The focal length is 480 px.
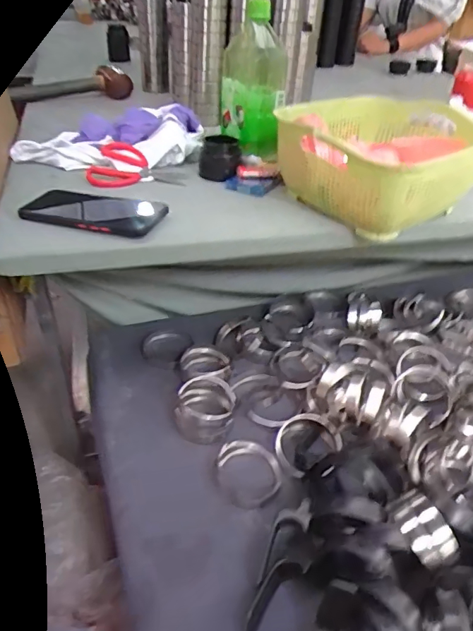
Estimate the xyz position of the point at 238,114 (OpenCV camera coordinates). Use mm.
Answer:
(3, -325, 782)

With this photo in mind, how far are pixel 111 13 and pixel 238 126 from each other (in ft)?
6.252

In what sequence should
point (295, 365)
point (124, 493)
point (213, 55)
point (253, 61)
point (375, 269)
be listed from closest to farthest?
point (124, 493) → point (295, 365) → point (253, 61) → point (375, 269) → point (213, 55)

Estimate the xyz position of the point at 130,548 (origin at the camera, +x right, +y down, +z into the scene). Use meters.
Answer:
(-0.106, 0.232, 0.482)

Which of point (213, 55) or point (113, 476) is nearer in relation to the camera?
point (113, 476)

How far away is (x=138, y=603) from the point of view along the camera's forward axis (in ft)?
1.472

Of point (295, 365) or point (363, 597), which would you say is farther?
point (295, 365)

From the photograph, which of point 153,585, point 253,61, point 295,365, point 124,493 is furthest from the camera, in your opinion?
point 253,61

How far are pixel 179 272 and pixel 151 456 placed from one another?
0.306 m

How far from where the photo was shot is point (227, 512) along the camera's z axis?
1.602 feet

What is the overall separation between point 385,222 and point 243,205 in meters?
0.207

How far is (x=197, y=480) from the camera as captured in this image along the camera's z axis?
1.689 feet

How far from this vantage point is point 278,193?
711 millimetres

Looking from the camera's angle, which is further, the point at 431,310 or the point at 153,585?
the point at 431,310

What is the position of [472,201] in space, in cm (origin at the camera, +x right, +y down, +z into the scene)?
(34.6, -16.7, 70.8)

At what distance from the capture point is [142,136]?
779 mm

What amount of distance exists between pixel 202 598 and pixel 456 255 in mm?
741

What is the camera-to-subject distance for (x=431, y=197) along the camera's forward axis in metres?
0.562

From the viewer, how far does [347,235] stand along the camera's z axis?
0.625 m

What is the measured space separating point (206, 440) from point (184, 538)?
118mm

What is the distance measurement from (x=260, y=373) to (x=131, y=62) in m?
1.400

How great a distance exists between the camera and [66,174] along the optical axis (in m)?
0.718

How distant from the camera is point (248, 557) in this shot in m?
0.456
